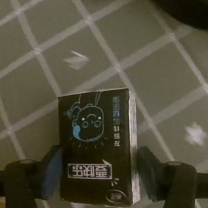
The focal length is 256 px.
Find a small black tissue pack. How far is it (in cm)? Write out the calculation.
Location: (97, 147)
Edges: (95, 91), (99, 205)
Size in pixels = sqrt((99 - 95)**2 + (205 - 91)**2) = 114 px
Physical size ~ 6.1 cm
Depth = focal length * physical size / size in pixels = 256 * 6.1 / 114 = 13.7 cm
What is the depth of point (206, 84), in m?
0.18
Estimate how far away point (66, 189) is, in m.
0.13
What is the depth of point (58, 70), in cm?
20.2
